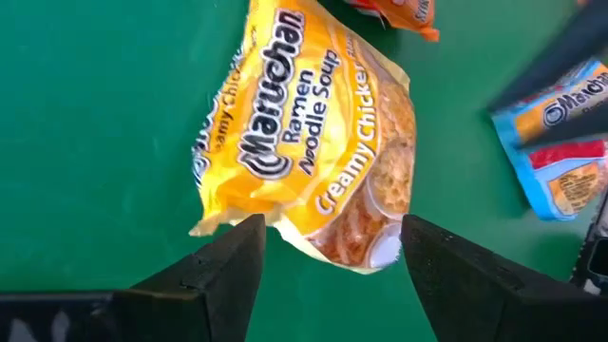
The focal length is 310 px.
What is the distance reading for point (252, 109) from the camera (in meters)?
0.131

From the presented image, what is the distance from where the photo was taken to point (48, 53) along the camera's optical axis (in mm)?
137

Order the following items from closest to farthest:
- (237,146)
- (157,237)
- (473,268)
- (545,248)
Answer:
1. (473,268)
2. (237,146)
3. (157,237)
4. (545,248)

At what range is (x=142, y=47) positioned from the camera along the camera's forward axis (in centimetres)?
15.3

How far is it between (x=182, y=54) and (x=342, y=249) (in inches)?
5.02

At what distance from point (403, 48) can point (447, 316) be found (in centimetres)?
19.6

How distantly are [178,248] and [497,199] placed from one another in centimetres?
25.4

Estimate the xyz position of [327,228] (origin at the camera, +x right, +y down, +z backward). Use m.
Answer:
(0.009, 0.022, -0.128)

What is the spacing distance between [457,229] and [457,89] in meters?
0.111

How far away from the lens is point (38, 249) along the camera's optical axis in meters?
0.136

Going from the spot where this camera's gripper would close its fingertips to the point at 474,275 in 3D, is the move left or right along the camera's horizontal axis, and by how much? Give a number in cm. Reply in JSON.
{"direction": "right", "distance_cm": 2.6}

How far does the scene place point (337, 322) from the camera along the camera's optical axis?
7.85 inches

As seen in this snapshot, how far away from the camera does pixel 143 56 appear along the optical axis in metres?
0.153

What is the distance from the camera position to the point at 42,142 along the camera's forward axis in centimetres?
13.6

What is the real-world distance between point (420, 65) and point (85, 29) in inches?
8.19

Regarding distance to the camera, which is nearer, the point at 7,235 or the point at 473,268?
the point at 473,268

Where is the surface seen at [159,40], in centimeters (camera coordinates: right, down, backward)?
(-7.5, -6.8, -15.6)

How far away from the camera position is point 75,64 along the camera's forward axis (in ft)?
0.464

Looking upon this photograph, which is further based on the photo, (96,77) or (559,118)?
(559,118)

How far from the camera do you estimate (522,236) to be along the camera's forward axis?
27.7cm

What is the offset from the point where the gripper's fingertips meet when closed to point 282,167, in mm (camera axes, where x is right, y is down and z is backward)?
(-20, -22, -18)

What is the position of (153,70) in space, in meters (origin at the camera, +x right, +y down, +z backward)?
(-0.078, -0.052, -0.155)

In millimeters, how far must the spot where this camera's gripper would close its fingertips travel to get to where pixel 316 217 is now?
19

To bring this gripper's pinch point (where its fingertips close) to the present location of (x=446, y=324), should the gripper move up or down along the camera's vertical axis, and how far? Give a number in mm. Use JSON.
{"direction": "down", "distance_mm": 19}

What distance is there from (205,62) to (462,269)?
154mm

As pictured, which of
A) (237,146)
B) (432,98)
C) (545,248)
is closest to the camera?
(237,146)

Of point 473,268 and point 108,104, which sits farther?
point 108,104
